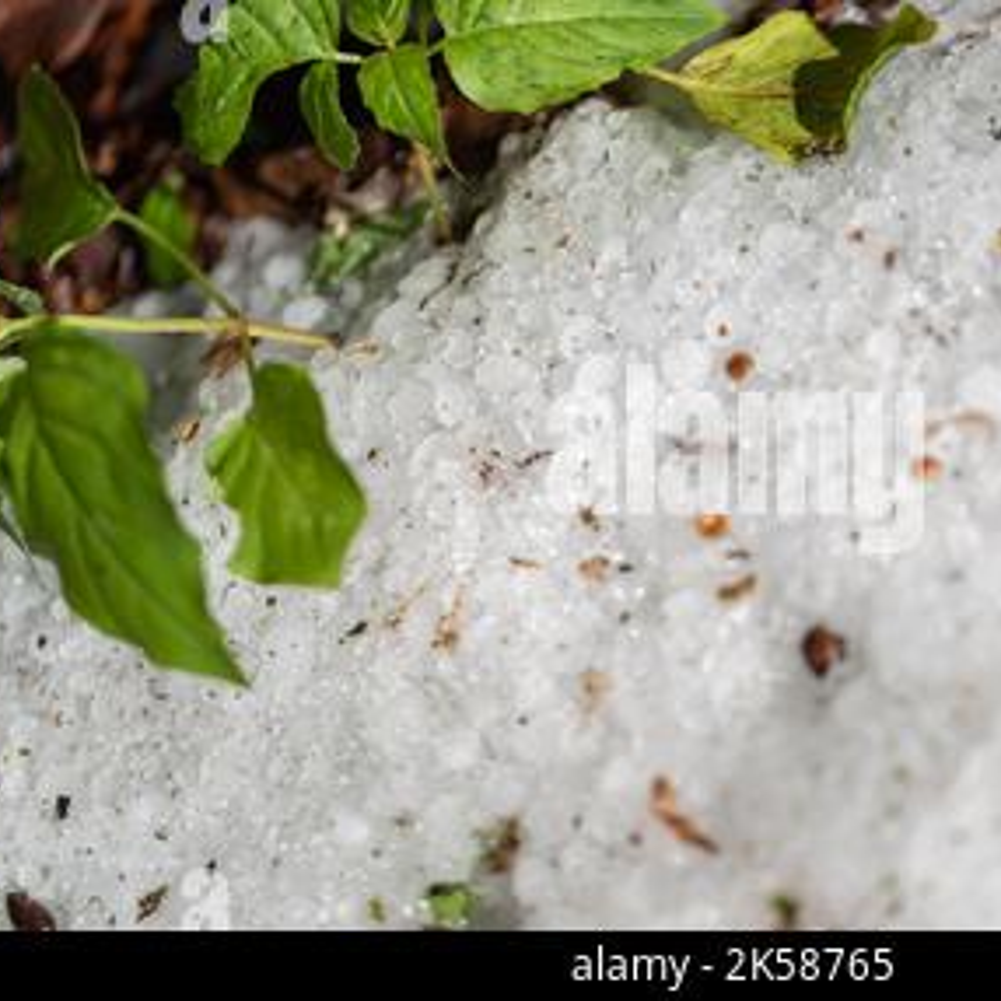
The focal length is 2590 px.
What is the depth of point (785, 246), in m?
0.517
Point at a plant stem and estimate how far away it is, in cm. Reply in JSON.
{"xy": [155, 327], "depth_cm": 51.8}
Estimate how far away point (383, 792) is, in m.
0.508
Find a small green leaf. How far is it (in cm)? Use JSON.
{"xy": [103, 502], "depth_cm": 45.5}
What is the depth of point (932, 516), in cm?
48.6
